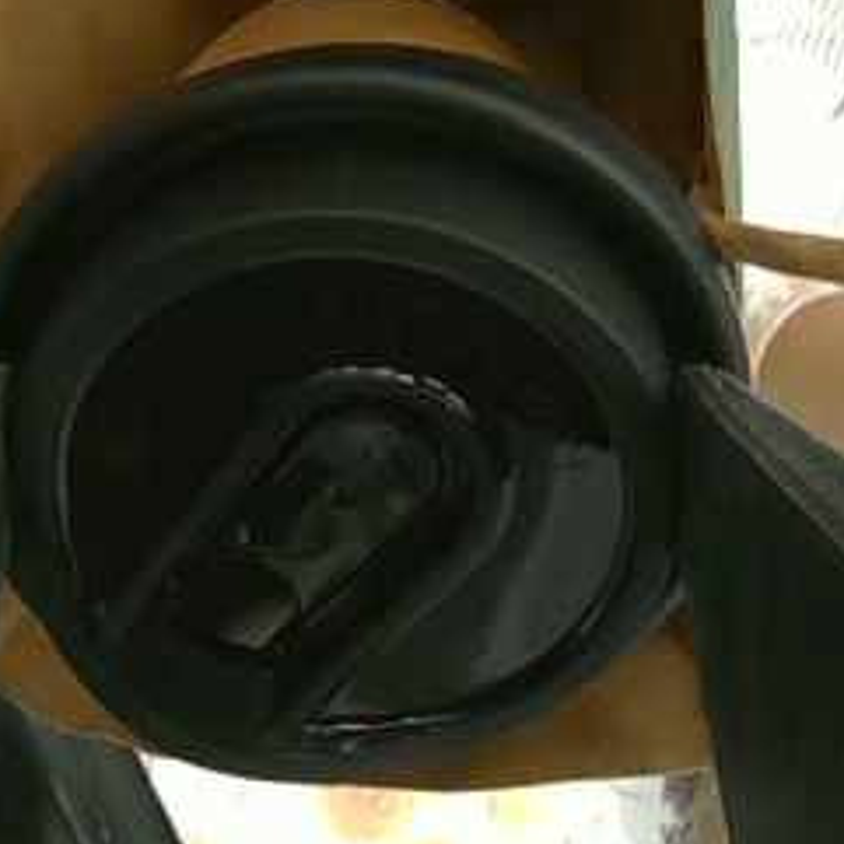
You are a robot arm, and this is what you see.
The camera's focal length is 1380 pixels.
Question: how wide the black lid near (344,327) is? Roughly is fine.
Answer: 7cm

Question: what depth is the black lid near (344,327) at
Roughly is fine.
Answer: That's 13cm.

